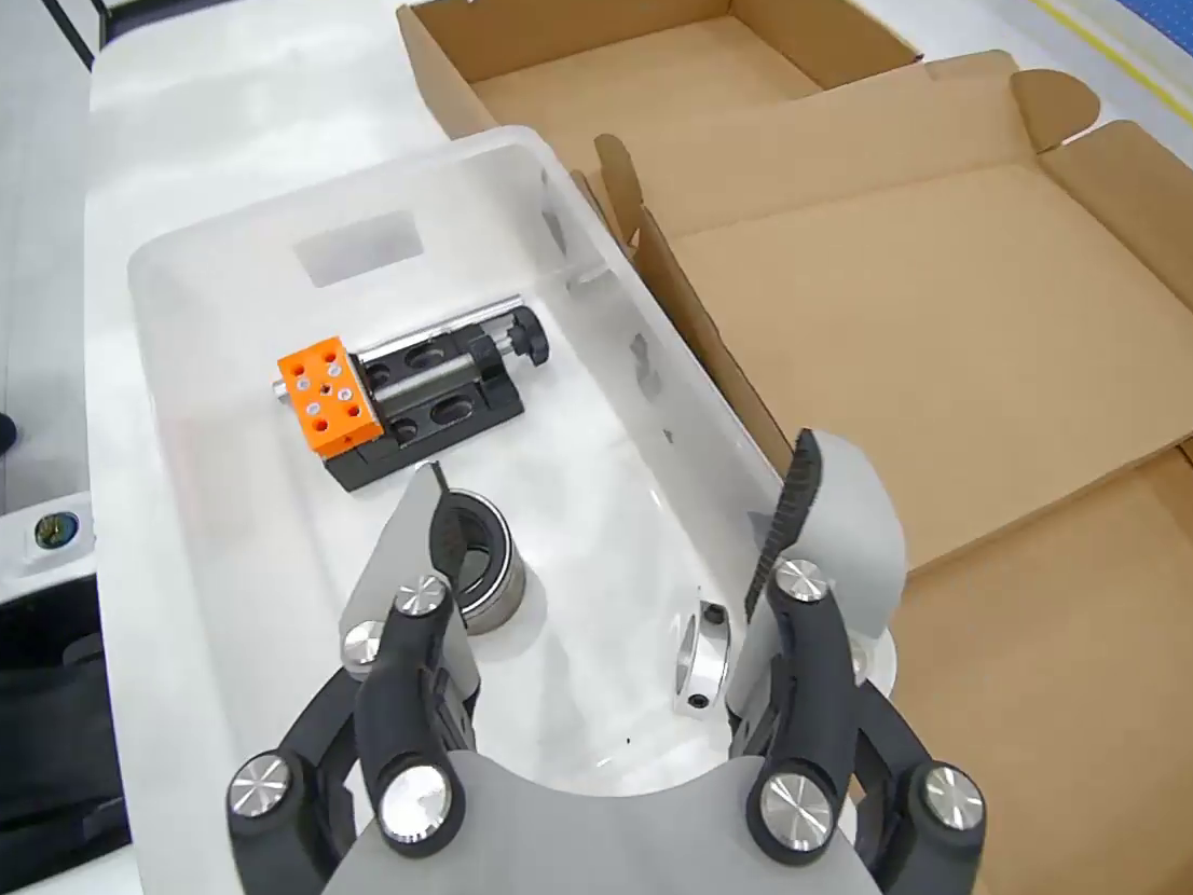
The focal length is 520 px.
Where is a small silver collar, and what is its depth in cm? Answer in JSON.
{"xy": [704, 672], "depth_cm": 24.2}
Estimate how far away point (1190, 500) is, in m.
0.304
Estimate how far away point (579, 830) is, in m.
0.059
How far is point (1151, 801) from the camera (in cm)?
23.7
